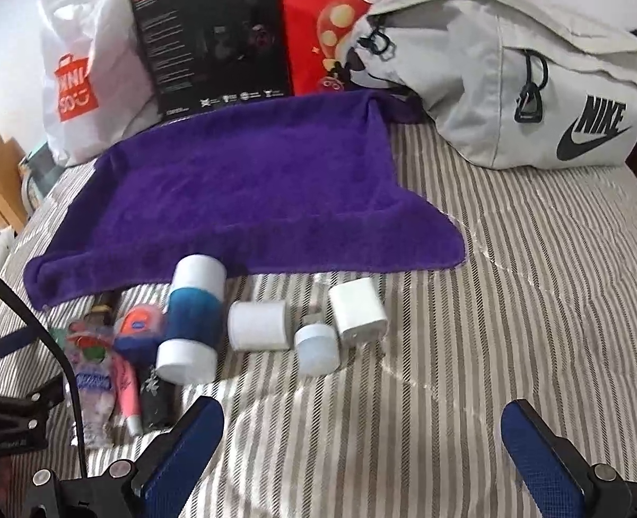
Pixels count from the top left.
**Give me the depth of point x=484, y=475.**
123 millimetres

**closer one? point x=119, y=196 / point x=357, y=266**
point x=357, y=266

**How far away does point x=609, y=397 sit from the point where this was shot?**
130 millimetres

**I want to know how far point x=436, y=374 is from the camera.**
164 millimetres

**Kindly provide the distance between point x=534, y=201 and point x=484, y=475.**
235 millimetres

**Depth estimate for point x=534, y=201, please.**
245 millimetres

